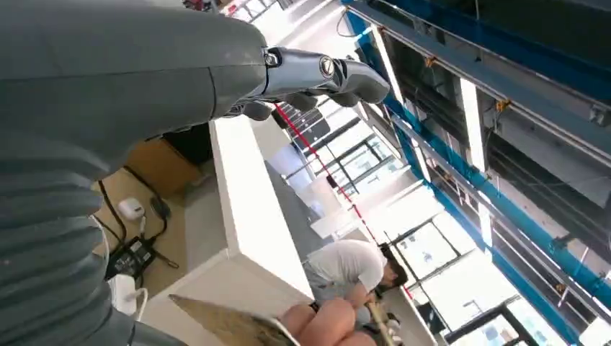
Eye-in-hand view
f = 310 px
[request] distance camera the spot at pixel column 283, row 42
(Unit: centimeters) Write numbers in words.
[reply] Four hundred thirty-nine centimetres
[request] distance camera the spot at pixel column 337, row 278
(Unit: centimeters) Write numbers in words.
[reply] Two hundred fifteen centimetres
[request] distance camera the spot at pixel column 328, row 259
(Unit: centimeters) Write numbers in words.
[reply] Two hundred nineteen centimetres
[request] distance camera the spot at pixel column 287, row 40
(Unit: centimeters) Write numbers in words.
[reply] Four hundred thirty-nine centimetres
